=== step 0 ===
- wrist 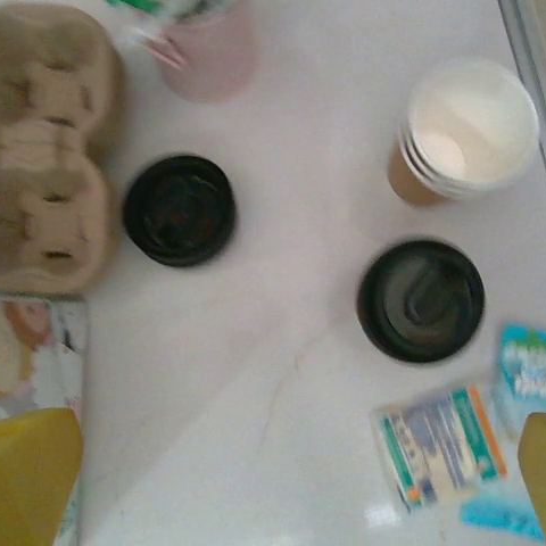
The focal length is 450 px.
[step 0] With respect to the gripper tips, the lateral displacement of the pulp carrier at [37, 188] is 0.21 m to the left.
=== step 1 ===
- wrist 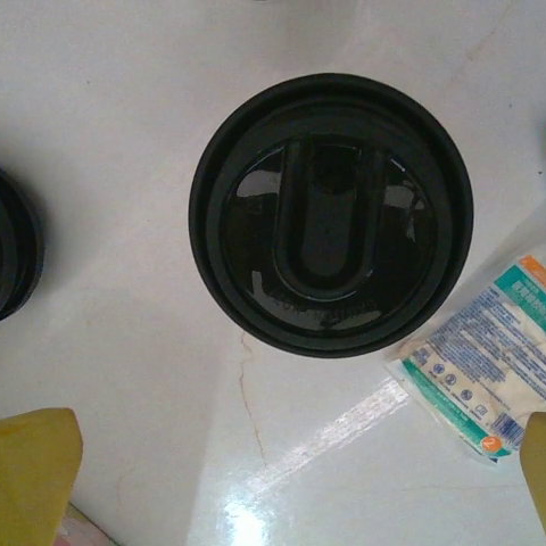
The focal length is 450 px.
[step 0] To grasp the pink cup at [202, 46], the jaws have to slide left.
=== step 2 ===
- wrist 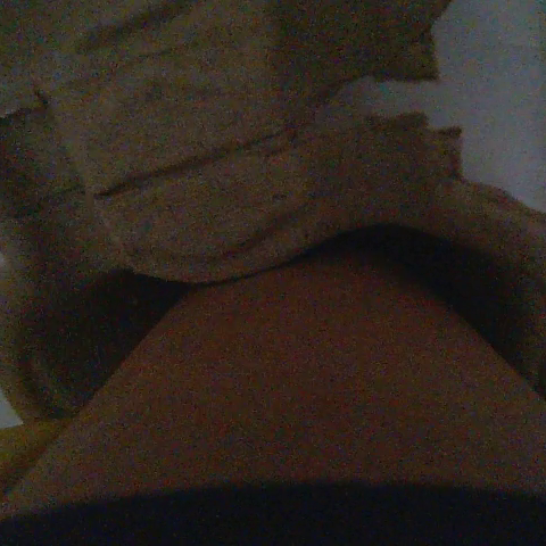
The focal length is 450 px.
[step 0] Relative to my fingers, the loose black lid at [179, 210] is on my left.
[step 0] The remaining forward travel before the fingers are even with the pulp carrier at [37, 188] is 0.27 m.
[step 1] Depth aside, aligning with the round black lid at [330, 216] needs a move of 0.01 m to the right and 0.03 m up.
